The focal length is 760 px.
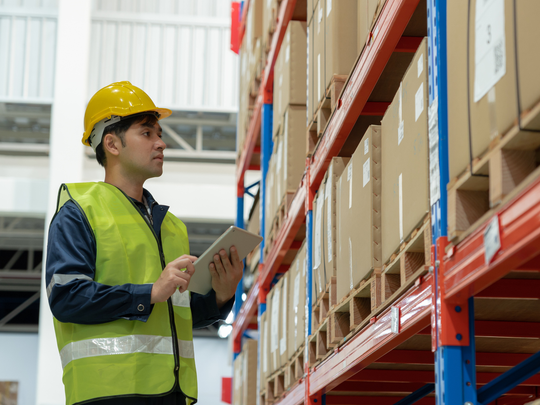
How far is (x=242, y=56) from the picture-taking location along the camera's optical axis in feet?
35.2

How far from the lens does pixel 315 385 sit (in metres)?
4.47

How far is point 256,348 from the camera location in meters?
8.09

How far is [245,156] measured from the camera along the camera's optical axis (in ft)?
32.1

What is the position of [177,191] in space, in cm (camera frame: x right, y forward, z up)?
(-168, 1387, 20)

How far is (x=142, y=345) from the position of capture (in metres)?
2.87

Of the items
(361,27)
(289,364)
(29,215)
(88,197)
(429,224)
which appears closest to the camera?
(429,224)

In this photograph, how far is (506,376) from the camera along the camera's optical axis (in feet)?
7.80

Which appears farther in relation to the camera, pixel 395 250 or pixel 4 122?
pixel 4 122

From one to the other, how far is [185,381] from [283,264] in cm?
482

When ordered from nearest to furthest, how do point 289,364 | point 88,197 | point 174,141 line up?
point 88,197, point 289,364, point 174,141

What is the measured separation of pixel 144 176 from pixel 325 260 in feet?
4.56

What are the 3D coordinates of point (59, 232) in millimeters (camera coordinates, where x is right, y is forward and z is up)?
(-801, 2913, -115)

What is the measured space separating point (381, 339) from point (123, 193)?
1217 mm

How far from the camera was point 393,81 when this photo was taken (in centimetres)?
421

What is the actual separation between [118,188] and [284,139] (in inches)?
114

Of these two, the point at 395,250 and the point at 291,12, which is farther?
the point at 291,12

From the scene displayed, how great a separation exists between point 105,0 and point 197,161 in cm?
374

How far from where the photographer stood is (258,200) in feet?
30.6

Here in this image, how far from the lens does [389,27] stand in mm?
3192

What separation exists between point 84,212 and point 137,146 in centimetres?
41

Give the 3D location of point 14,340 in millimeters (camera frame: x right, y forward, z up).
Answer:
(-6560, 19775, -3545)
